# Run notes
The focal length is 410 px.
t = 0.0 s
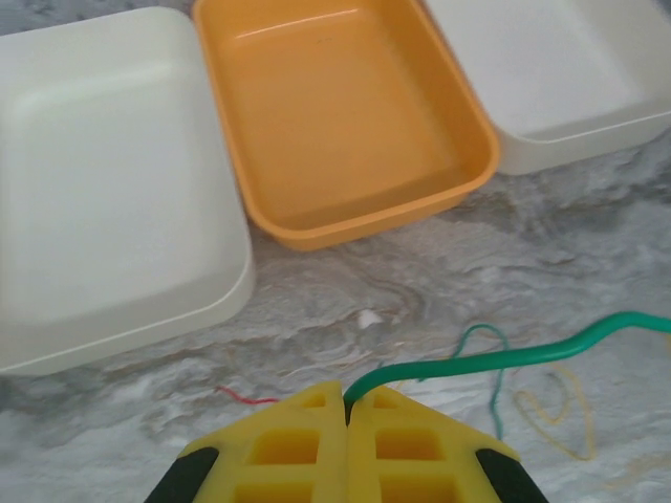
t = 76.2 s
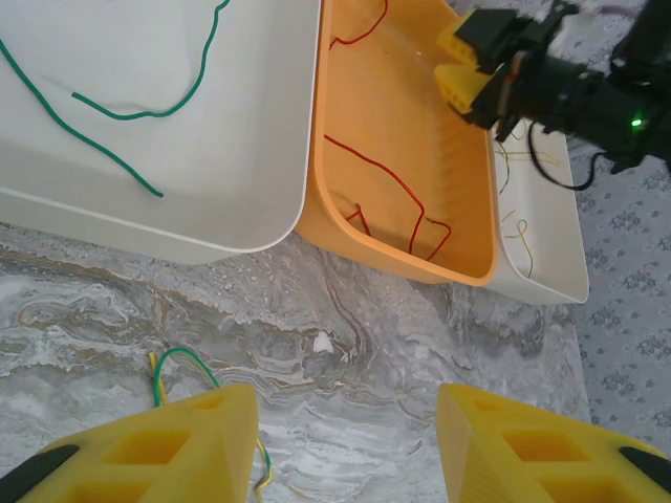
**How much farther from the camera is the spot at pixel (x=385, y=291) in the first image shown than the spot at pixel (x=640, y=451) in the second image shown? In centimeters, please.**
34.8

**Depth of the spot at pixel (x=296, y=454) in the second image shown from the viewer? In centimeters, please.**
30.6

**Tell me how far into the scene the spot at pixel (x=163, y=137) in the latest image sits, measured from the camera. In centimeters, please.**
28.6

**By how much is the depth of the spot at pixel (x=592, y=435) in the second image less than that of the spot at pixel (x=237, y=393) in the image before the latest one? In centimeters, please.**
30.4

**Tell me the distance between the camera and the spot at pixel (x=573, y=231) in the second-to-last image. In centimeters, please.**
43.7

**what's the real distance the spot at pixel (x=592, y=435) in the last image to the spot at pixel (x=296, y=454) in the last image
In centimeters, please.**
27.9

